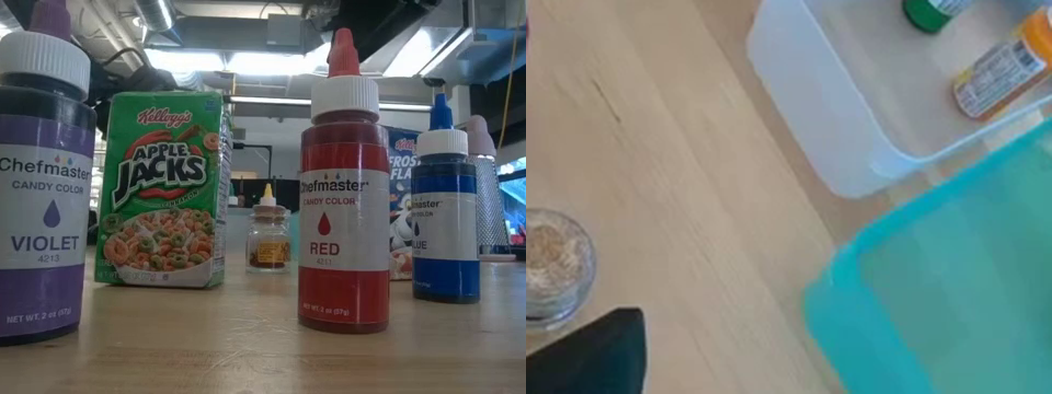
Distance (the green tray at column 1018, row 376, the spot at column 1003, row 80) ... 17 centimetres
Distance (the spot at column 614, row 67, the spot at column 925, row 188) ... 19 centimetres
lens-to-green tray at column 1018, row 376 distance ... 38 centimetres
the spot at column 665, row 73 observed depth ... 36 centimetres
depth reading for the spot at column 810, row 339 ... 33 centimetres
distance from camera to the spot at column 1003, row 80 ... 42 centimetres
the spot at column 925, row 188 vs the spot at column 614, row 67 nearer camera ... the spot at column 614, row 67
